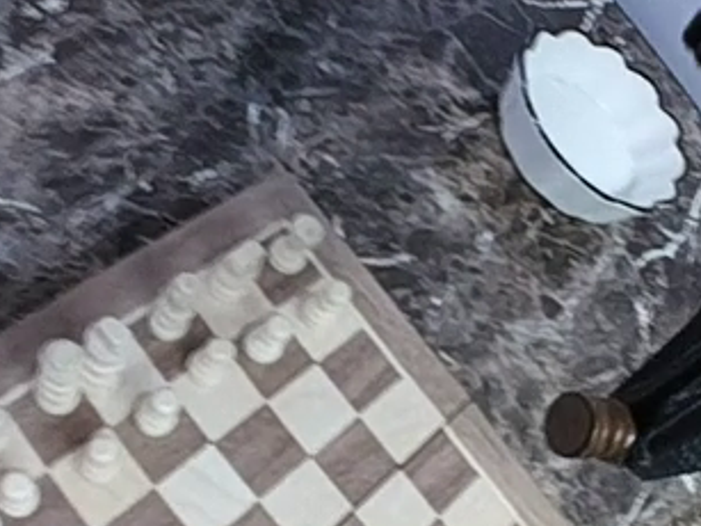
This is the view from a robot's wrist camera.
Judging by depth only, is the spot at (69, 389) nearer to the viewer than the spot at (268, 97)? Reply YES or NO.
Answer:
YES.
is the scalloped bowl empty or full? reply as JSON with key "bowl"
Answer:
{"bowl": "empty"}
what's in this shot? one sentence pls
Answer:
A wooden chessboard with light-coloured pieces sits on a dark marbled surface, with a white scalloped bowl and a dark object with a brown round end to its right.
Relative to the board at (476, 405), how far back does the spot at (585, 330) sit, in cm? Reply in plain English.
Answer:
My estimate is 8.6cm.
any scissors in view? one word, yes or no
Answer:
No
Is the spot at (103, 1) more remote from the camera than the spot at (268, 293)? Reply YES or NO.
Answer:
YES.
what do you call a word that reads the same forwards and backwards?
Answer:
A palindrome
